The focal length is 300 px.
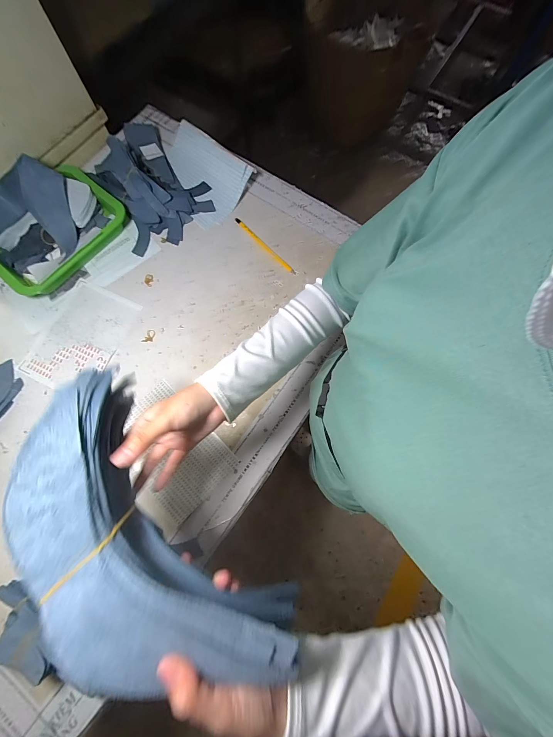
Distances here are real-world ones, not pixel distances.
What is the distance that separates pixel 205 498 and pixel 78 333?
387 millimetres

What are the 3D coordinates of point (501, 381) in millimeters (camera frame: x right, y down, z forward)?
(121, 7, 158)

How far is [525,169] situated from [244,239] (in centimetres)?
51.5

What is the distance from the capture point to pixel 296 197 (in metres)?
0.63

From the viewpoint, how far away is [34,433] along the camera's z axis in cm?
25.8

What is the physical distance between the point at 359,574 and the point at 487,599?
4.217 feet

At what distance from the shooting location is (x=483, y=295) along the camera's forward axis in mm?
172

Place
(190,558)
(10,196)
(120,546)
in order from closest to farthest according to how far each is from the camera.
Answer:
1. (120,546)
2. (190,558)
3. (10,196)

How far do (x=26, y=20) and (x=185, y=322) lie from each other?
53.3cm

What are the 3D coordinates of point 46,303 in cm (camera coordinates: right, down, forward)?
(-45.1, -12.7, 57.9)

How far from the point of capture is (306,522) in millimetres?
1266

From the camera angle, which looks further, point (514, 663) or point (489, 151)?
point (489, 151)

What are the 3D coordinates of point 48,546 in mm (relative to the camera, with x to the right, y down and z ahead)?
(-166, 129, 215)

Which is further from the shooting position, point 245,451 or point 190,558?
point 245,451

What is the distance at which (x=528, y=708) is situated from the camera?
0.16 metres

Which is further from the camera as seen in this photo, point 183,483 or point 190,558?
point 183,483

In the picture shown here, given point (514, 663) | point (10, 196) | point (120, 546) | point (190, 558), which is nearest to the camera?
point (514, 663)

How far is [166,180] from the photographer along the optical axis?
0.63 metres

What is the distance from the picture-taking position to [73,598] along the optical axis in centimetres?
19.9

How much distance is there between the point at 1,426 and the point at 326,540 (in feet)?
3.89

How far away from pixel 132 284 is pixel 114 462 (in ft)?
1.44

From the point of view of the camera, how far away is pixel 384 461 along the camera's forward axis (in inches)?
8.69

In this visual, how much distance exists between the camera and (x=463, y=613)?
0.19 meters
